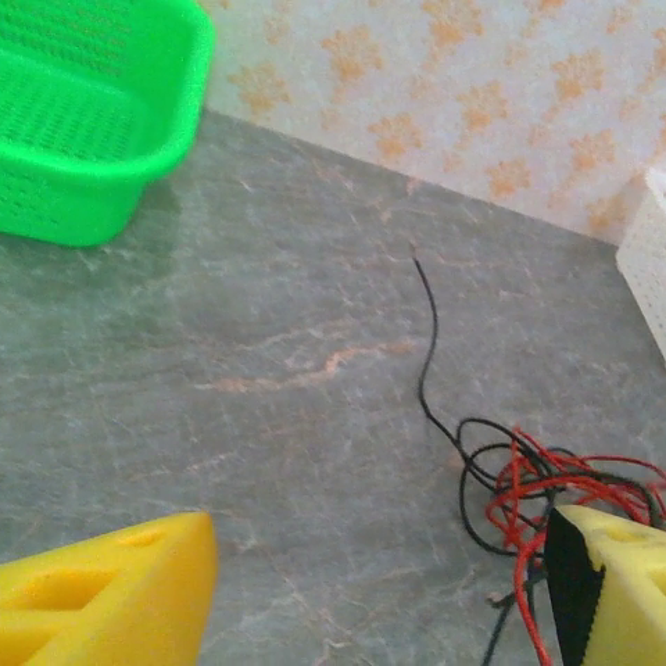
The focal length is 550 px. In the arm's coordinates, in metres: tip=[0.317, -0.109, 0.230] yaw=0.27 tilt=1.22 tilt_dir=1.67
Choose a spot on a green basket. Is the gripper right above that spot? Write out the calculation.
Green basket: at (47, 181)
Where the gripper would land: below the image
Gap right in the image ≈ -0.135 m
Gap up in the image ≈ 0.220 m
Image right, in the arm's axes = (cos(yaw), sin(yaw)) = (cos(0.27), sin(0.27)) = (0.964, 0.267)
Image up, in the arm's axes = (-sin(yaw), cos(yaw)) = (-0.267, 0.964)
Move = gap right × image right + gap up × image up = -0.135 × (0.964, 0.267) + 0.220 × (-0.267, 0.964) = (-0.189, 0.176) m
New position = tip + move = (0.317, -0.109) + (-0.189, 0.176) = (0.128, 0.067) m
Distance to move = √((-0.189)² + 0.176²) = 0.258 m
Lined up (within 0.02 m)? 0.258 ≥ 0.02, so no
